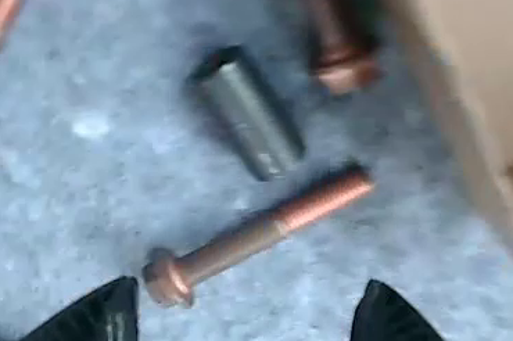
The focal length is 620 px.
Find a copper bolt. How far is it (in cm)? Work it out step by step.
Pixel: (172, 276)
Opposite edges: (147, 288), (334, 212)
Size in the image = sqrt((334 - 147)^2 + (288 - 212)^2) = 202 px
Physical size: about 6.1 cm
Depth = focal length * physical size / size in the image = 620 * 6.1 / 202 = 18.7 cm
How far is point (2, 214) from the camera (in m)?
0.196
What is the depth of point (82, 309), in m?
0.112
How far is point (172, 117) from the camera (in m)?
0.179
